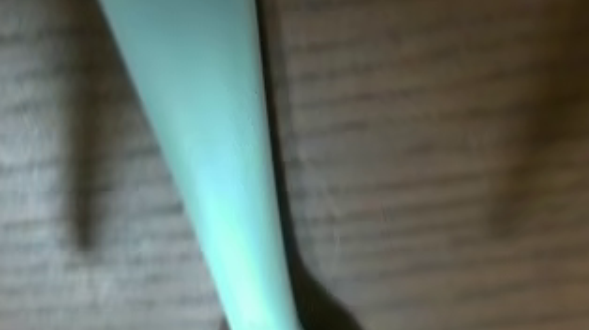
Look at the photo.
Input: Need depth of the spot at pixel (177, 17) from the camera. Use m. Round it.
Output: ~0.08 metres
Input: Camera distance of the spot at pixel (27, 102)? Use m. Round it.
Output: ~0.09 metres
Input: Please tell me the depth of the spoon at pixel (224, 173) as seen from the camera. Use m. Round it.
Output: ~0.09 metres
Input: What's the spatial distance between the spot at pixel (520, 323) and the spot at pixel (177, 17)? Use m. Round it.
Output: ~0.09 metres
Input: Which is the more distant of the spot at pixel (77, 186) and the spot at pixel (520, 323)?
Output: the spot at pixel (520, 323)
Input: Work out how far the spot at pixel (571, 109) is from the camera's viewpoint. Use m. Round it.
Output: ~0.10 metres
